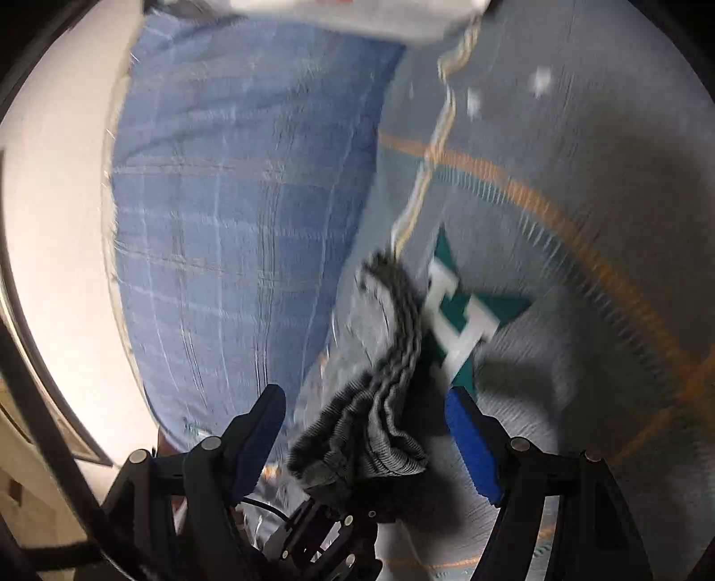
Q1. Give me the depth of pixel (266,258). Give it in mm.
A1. about 363 millimeters

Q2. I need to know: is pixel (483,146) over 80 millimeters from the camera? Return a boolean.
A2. true

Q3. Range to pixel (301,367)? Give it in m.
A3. about 0.482 meters

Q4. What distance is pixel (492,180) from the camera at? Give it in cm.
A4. about 13.1 centimeters

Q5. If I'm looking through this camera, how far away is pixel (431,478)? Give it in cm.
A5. about 17.0 centimeters

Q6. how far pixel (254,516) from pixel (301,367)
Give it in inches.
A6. about 23.0 inches

